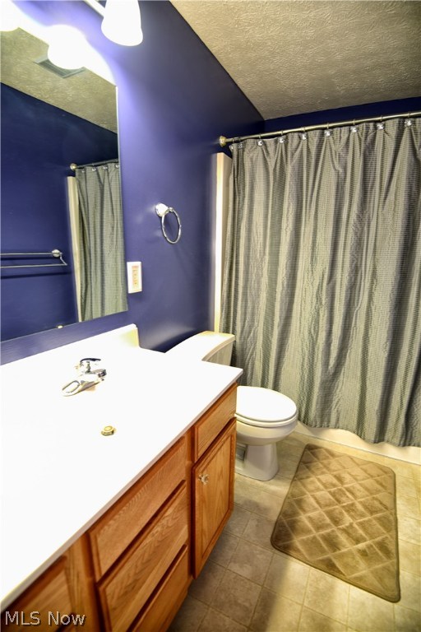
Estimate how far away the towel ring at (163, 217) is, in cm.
146.2
